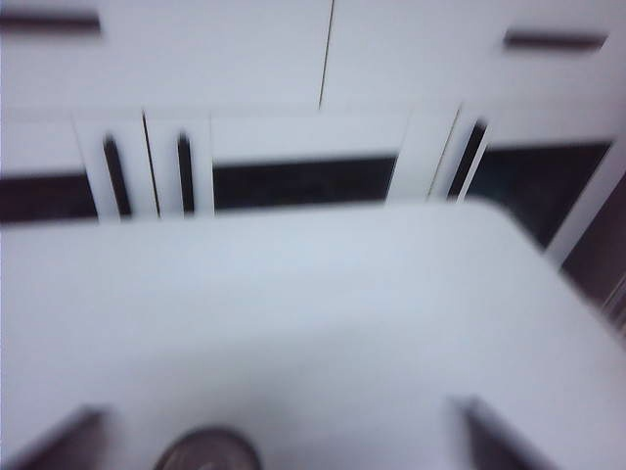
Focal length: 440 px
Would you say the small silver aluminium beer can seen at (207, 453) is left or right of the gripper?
left
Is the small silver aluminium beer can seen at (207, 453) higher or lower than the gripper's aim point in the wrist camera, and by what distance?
down: 12.7 cm
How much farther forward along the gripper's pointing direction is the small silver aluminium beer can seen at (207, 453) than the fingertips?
roughly 8.0 cm
